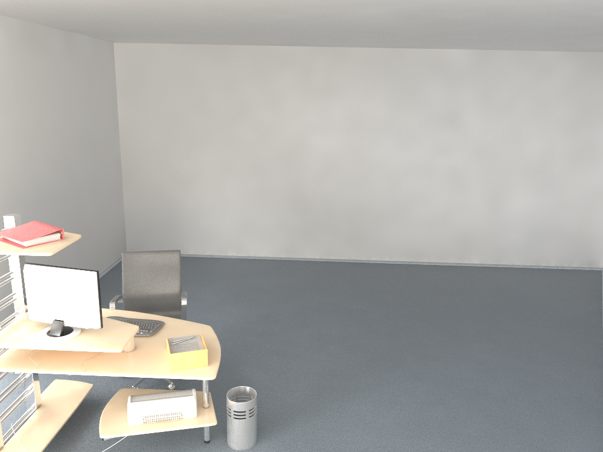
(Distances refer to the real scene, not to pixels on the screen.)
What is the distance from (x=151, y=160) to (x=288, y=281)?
263 centimetres

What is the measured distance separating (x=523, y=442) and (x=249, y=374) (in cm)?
221

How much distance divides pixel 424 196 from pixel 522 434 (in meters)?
4.08

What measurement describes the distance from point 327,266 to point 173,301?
3315 mm

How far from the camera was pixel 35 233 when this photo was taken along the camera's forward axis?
10.3 ft

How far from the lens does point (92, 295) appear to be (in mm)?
3169

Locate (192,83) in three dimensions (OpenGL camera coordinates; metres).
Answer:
(-1.49, 1.95, -7.15)

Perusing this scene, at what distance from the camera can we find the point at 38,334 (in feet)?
10.7

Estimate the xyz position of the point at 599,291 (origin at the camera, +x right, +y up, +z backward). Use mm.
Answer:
(3825, -842, -6697)

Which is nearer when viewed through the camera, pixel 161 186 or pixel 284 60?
pixel 284 60

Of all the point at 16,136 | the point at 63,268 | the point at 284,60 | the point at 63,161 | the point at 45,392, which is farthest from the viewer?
the point at 284,60

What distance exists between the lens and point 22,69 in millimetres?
4941

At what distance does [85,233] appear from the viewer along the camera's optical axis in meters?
6.37

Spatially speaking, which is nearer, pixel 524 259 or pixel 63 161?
pixel 63 161

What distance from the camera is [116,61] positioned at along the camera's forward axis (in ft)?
23.3

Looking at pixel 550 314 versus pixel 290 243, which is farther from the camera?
pixel 290 243

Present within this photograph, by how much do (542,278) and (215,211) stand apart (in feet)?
15.2

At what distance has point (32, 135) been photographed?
16.9ft

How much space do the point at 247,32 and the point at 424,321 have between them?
3.63 metres

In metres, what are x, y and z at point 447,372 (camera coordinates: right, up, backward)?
(1.30, -1.31, -4.65)

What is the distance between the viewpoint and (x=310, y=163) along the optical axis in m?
7.35

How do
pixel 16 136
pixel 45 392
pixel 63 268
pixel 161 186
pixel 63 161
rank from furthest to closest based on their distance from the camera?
pixel 161 186 > pixel 63 161 > pixel 16 136 > pixel 45 392 > pixel 63 268

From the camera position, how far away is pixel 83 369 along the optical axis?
3160mm
